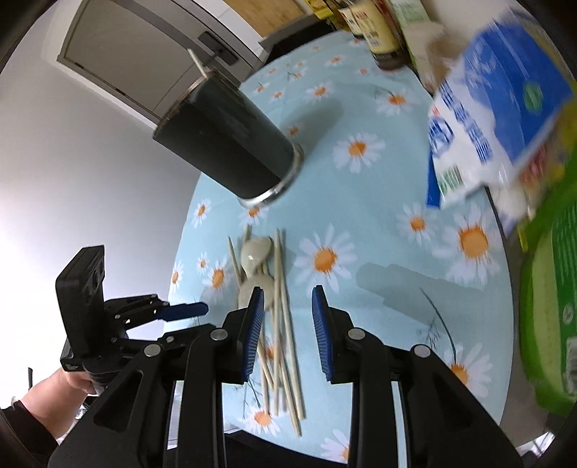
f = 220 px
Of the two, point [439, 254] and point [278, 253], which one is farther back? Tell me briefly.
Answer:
Farther: point [278, 253]
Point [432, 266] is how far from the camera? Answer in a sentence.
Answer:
It's about 14.4 centimetres away.
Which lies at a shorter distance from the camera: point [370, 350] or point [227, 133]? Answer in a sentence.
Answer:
Point [370, 350] is in front.
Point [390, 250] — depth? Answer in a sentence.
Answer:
The camera is 17.0 centimetres from point [390, 250].
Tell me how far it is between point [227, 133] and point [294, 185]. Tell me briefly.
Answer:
About 10.5 centimetres, straight-line.
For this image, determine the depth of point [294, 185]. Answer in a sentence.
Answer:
It's roughly 26.8 centimetres from the lens.
